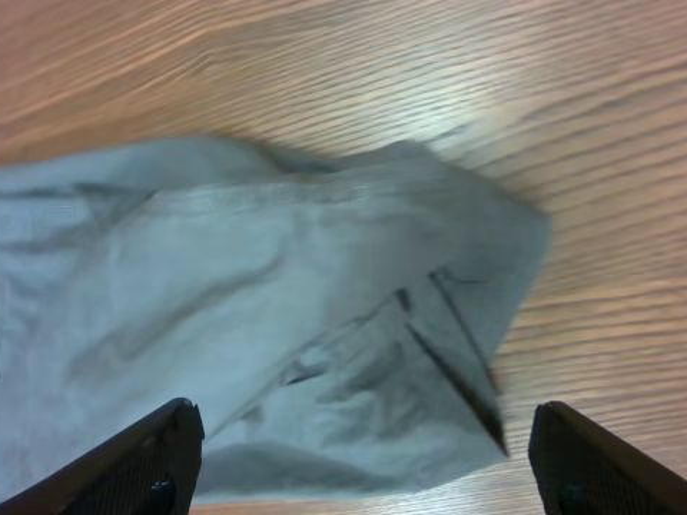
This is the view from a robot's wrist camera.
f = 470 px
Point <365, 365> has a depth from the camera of 11.5 inches.
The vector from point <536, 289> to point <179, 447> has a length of 10.0 inches.
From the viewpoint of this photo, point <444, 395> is 11.1 inches away.
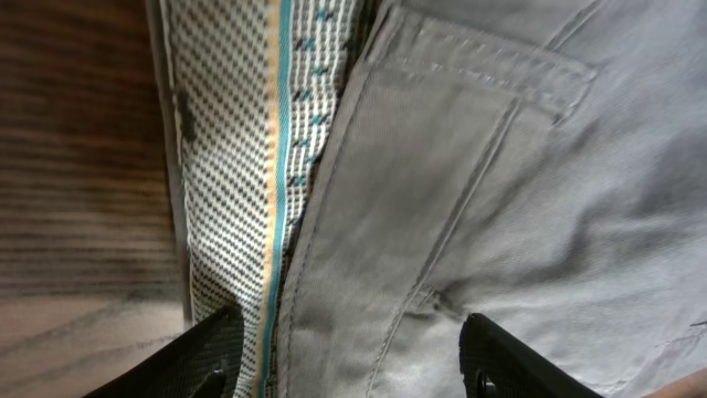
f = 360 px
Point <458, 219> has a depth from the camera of 4.2 inches.
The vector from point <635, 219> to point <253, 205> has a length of 5.8 inches.
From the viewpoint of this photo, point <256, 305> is 3.7 inches away.
